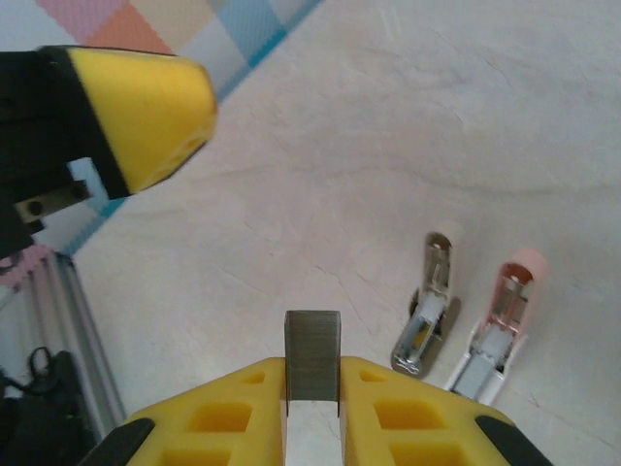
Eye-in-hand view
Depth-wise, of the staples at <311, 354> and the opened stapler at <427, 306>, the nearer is the staples.
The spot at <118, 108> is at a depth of 14.3 cm.
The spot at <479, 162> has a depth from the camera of 32.5 cm.
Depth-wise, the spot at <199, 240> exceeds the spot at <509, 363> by 21.5 cm.
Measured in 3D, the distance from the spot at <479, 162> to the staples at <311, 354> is 29.1 cm.
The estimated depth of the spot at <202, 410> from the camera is 6.9 cm.
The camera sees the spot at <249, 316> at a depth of 35.5 cm.
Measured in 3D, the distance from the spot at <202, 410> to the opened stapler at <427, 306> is 21.9 cm.
